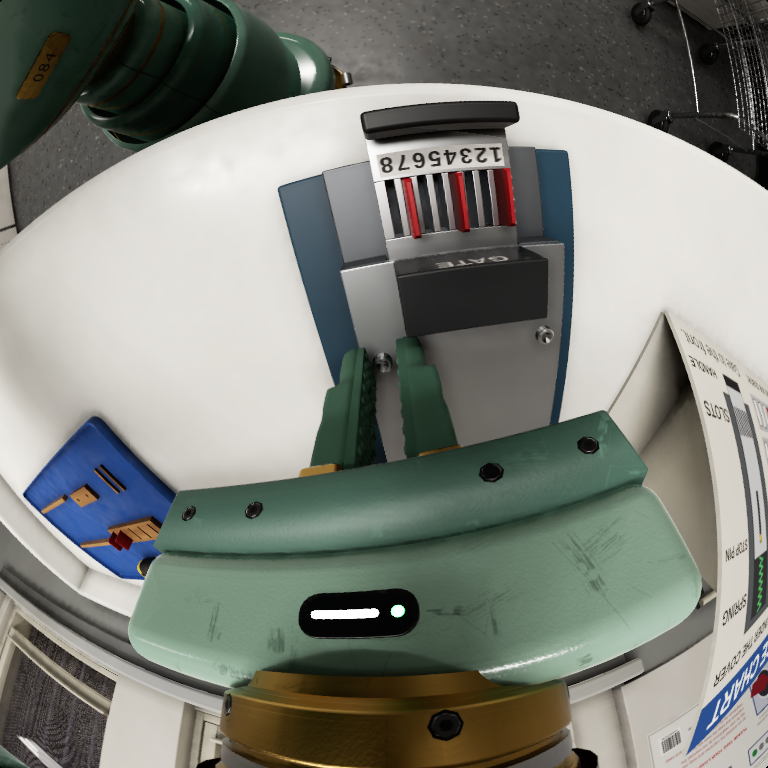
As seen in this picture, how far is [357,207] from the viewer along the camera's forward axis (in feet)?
0.430

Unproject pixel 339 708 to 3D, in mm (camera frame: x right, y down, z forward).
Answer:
(-5, 37, 24)

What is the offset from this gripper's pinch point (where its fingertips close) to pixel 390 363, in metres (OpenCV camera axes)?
(0.002, 0.001, -0.004)

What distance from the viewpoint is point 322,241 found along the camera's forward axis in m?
0.148

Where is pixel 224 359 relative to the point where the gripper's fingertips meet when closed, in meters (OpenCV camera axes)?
(-0.103, -0.005, 0.040)

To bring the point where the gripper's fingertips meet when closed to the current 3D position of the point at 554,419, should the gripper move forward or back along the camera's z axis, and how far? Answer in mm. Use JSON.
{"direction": "forward", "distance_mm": 61}

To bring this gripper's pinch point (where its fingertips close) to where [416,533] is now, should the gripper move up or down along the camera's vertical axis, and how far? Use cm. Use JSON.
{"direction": "down", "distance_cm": 3.6}

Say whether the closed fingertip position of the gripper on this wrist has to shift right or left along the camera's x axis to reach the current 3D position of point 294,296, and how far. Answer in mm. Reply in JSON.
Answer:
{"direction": "left", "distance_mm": 50}

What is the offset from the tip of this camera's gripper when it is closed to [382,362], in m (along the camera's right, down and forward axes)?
(-0.001, 0.001, -0.001)

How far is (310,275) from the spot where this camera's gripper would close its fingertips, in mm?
59

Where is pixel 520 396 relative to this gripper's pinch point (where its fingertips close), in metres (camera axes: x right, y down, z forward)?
(0.073, 0.018, 0.013)

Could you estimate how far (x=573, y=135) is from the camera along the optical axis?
4.67 inches

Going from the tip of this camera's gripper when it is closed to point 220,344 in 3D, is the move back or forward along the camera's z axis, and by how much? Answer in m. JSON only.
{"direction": "forward", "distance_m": 0.034}

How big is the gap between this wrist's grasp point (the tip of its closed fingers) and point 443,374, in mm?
29

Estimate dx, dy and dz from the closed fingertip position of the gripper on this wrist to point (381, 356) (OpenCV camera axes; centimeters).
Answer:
(-0.2, -0.2, -0.6)

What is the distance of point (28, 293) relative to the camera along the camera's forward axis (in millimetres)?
149

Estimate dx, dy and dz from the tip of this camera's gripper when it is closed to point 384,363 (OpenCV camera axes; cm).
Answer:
(0.0, 0.1, -0.1)
